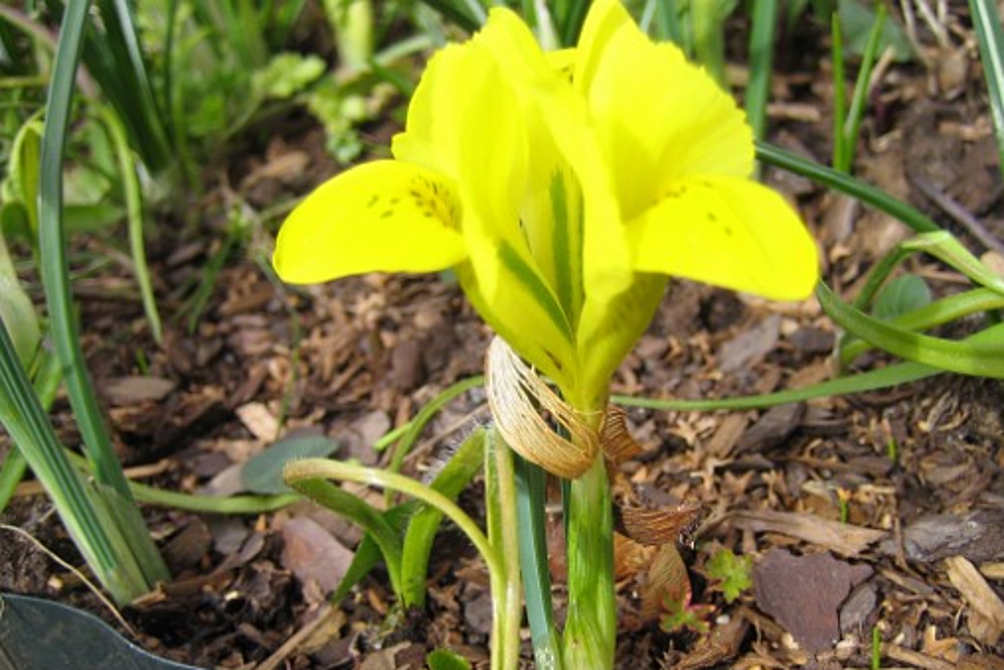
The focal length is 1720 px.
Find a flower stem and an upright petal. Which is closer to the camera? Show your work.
Flower stem: pixel (587, 599), depth ≈ 24.0 cm
Upright petal: pixel (504, 218), depth ≈ 20.9 cm
Depths: 20.9 < 24.0
Answer: upright petal
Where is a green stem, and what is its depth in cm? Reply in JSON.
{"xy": [499, 586], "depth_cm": 22.3}
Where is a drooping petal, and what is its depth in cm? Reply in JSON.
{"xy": [372, 226], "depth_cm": 20.5}
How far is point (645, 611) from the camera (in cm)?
26.5
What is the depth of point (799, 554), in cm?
27.9
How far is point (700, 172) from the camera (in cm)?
20.9
